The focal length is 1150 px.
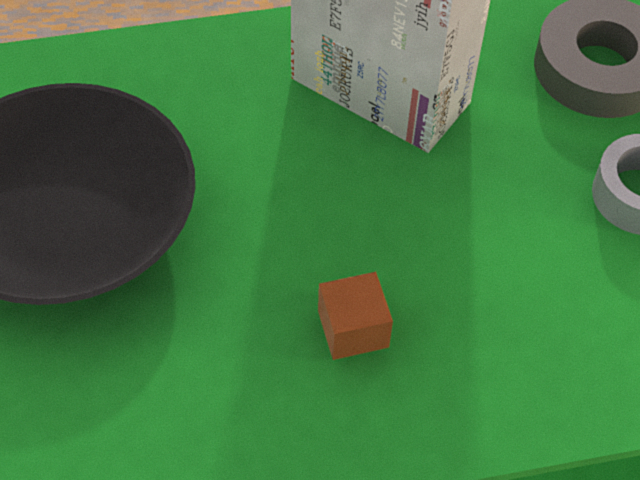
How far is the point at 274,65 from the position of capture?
609 mm

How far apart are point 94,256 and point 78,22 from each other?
1855 mm

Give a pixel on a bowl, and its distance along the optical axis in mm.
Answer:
(86, 191), 556 mm

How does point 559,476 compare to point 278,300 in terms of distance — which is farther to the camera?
point 559,476

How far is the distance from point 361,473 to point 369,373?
47 mm

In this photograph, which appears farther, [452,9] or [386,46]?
[386,46]

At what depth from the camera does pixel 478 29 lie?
54.3 cm

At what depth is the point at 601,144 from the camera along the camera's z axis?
1.914 feet

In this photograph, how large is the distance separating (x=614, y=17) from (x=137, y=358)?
307 millimetres

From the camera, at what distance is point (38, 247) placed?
21.14 inches

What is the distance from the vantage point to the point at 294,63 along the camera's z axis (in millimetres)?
592

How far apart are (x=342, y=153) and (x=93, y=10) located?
184.9 cm

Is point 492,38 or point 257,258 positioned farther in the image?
point 492,38

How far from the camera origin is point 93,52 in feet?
2.01

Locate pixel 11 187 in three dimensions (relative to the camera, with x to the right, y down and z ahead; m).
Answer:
(-0.149, -0.025, 0.556)

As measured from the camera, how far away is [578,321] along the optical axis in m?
0.53

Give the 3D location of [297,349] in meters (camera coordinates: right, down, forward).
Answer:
(-0.010, 0.049, 0.514)

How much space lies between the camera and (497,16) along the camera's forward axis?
2.074 ft
